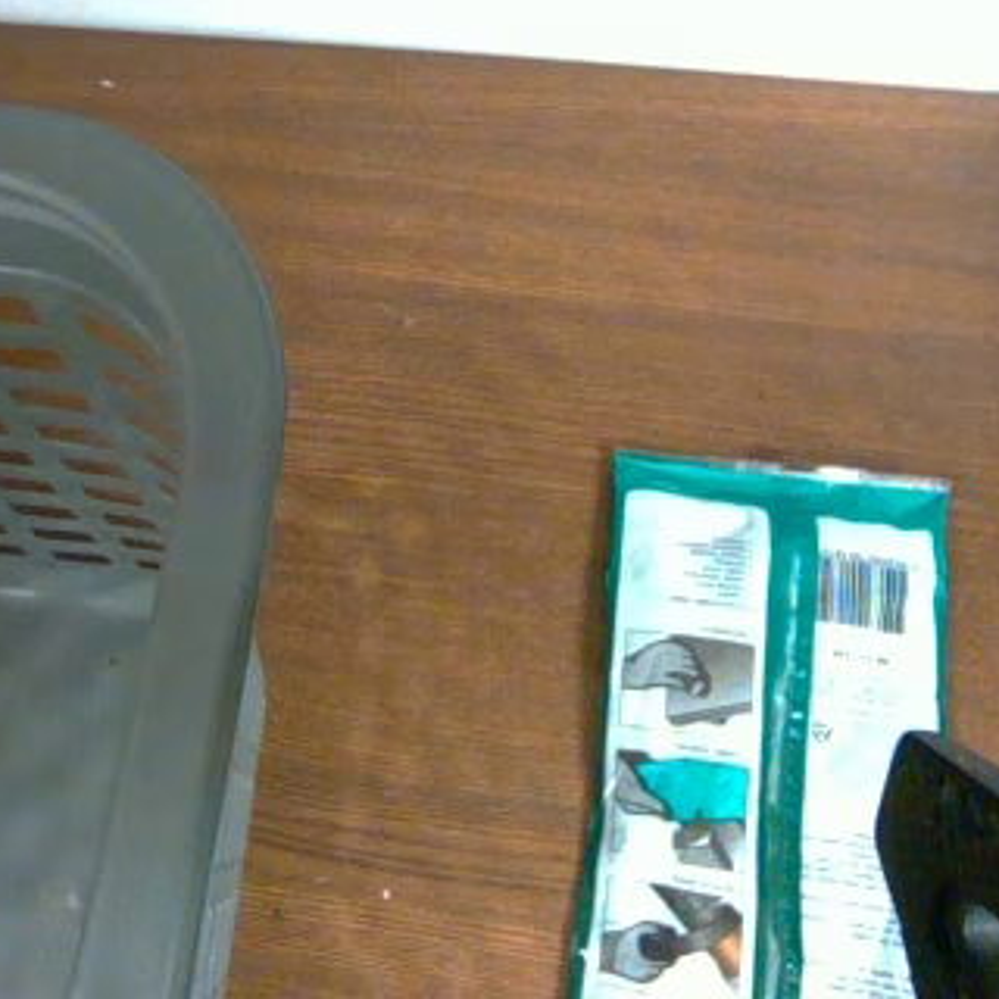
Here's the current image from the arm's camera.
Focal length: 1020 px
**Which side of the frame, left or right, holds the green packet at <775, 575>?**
Right.

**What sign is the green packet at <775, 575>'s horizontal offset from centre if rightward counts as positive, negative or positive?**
Positive.

